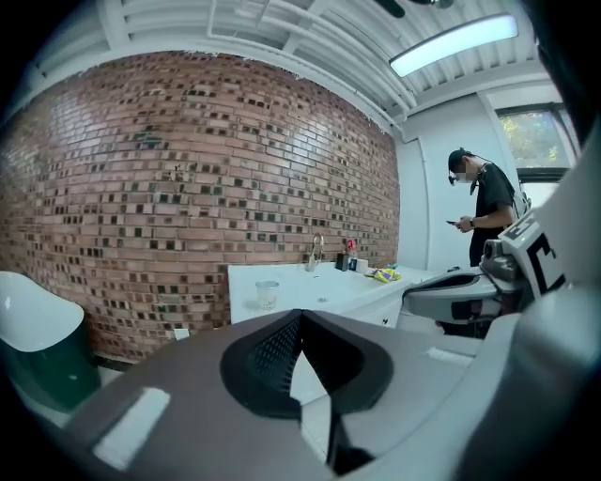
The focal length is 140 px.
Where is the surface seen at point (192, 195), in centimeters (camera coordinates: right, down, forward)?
(-57.0, -23.4, 62.6)

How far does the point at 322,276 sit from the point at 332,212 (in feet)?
1.62

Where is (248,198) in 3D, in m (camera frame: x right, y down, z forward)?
(-0.296, -0.238, 0.770)

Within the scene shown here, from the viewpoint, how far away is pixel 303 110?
893 mm

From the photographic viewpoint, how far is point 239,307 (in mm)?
389

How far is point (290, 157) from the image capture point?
87.4cm

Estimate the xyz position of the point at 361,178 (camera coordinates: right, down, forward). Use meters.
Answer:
(0.574, -0.575, 1.212)

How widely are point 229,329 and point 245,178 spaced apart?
0.84 m

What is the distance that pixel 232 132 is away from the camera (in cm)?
68.5

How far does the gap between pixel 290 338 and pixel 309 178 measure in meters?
1.00

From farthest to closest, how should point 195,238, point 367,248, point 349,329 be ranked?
point 367,248 → point 195,238 → point 349,329

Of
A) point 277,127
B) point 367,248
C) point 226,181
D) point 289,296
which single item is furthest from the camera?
point 367,248

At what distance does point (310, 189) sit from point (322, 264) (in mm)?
546

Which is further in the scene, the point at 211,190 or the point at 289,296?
the point at 211,190

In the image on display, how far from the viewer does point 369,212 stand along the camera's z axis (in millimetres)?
1286

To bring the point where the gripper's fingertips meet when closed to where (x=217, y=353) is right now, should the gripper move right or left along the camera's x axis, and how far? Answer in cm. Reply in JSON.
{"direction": "left", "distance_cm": 4.2}

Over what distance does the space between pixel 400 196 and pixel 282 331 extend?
7.002 ft

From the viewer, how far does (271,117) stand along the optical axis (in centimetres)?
78.6

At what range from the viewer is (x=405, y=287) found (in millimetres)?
760

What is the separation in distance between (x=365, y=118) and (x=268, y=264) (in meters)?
1.89

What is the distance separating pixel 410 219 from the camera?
59.02 inches

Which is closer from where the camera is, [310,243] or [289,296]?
[289,296]

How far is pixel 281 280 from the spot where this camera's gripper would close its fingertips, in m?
0.66

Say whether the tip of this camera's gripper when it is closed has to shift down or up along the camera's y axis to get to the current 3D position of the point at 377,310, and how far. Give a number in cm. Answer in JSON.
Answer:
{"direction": "down", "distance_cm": 31.4}

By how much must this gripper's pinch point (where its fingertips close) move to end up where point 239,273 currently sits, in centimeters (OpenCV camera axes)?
(-32.7, 12.7, 60.0)

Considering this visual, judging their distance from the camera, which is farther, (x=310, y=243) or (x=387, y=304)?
(x=310, y=243)

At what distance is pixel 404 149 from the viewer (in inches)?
59.07
